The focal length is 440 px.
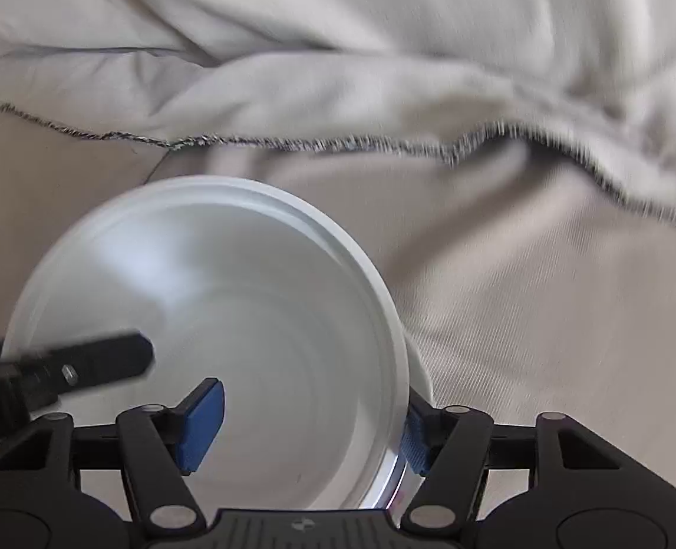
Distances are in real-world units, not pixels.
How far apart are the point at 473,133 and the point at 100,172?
0.342 metres

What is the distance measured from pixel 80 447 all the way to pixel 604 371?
28.9 cm

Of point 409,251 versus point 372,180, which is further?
point 372,180

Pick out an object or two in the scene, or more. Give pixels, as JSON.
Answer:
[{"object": "white bowl", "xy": [239, 335]}]

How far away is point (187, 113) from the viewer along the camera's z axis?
391mm

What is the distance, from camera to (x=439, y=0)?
0.327m

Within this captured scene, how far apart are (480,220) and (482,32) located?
18.3 cm

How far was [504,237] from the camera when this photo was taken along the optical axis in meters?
0.296

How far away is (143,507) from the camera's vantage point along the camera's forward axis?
0.180 ft

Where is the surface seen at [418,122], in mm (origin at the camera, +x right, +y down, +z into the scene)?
(70, -129, 356)

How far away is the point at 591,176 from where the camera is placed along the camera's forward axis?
1.055 ft

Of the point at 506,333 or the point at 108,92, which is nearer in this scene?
the point at 506,333

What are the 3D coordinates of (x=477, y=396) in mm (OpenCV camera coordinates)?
(84, 71, 245)

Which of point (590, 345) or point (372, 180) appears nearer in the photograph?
point (590, 345)

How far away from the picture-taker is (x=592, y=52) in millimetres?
305

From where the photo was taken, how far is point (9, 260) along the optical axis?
0.327 m

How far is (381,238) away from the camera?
304mm

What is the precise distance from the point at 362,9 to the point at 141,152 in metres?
0.253
